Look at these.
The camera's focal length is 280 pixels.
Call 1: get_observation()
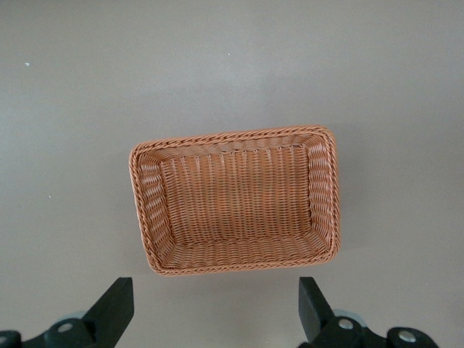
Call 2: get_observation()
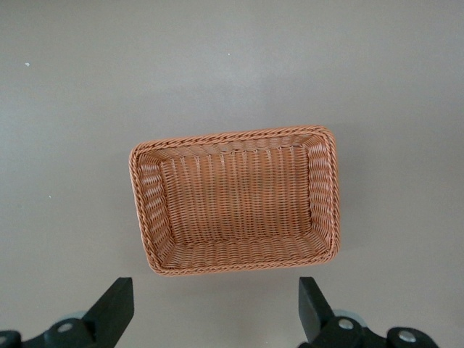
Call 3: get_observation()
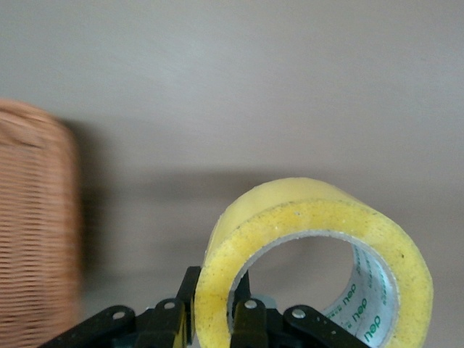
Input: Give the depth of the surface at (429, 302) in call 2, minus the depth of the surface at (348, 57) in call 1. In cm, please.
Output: 8.3 centimetres.
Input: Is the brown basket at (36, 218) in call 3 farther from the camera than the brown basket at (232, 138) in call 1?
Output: No.
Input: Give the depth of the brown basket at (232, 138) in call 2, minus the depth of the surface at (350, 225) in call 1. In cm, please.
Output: -8.4 centimetres.
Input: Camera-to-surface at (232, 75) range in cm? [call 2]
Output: 49.4 centimetres.
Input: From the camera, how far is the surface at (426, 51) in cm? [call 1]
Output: 48.1 centimetres.
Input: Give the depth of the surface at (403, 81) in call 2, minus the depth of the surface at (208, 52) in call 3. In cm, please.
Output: 23.7 centimetres.
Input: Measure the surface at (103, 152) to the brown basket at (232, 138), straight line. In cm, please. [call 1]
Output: 25.1 centimetres.
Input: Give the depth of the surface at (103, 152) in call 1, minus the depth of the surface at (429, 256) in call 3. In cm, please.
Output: 21.6 centimetres.
